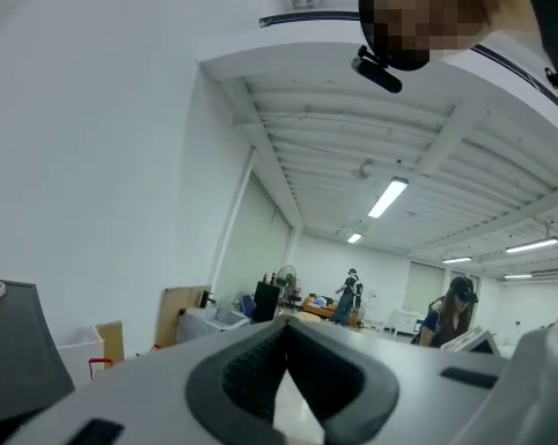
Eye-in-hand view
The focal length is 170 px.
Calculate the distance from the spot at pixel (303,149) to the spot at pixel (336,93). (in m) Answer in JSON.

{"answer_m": 0.89}

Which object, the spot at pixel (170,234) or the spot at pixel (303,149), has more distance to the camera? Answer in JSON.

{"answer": "spot at pixel (303,149)"}

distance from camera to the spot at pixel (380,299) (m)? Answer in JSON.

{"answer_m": 4.49}

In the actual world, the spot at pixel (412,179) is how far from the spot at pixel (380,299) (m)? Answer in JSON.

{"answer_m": 4.19}

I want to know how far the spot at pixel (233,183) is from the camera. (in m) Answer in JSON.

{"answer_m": 1.80}

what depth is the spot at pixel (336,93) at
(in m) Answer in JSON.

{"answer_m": 1.23}

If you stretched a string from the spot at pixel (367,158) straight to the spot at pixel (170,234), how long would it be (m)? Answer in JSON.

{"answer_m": 2.10}

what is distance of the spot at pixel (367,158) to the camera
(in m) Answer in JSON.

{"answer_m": 1.86}

